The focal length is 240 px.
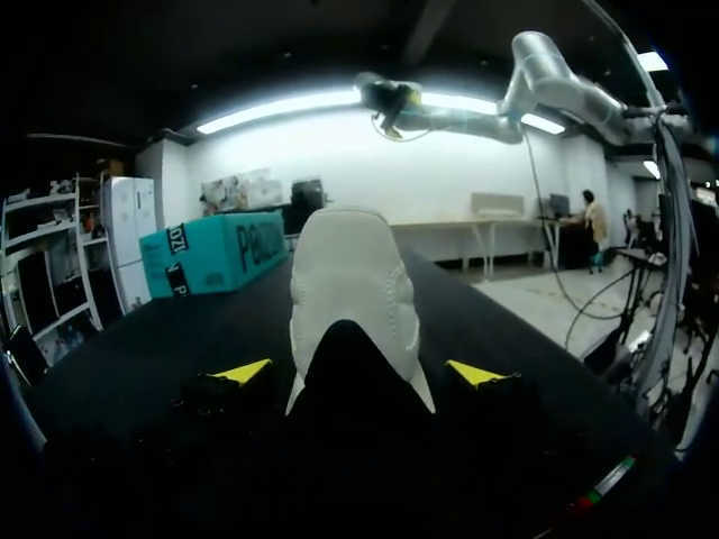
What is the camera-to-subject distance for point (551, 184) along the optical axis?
2960mm

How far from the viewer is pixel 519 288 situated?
2.322m

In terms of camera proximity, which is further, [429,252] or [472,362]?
[429,252]

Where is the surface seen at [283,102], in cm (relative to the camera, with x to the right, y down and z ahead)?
(-94.3, -212.3, 224.1)

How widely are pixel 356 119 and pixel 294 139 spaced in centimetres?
89.5

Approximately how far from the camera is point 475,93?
2177mm

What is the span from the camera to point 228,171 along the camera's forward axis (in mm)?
2841

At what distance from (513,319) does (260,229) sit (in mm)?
578

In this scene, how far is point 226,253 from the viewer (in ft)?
1.335

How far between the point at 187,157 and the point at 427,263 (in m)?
4.146

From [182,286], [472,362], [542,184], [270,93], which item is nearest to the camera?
[472,362]

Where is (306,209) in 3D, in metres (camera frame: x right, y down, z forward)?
(-0.638, -0.776, 2.671)

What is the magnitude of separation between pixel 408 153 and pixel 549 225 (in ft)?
8.076

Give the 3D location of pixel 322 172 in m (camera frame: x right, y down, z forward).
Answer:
(-0.492, -1.357, 2.895)

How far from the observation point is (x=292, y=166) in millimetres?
2868

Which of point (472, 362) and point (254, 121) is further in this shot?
point (254, 121)

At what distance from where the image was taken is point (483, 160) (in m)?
2.897

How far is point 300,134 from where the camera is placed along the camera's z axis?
2.784 metres

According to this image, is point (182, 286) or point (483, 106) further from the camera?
point (483, 106)

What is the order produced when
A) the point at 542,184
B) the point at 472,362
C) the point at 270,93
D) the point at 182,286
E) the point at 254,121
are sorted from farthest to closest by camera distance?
the point at 542,184, the point at 254,121, the point at 270,93, the point at 182,286, the point at 472,362

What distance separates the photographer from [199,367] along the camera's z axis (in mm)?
180

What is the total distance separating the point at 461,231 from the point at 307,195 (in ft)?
6.990

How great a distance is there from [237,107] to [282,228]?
9.065ft
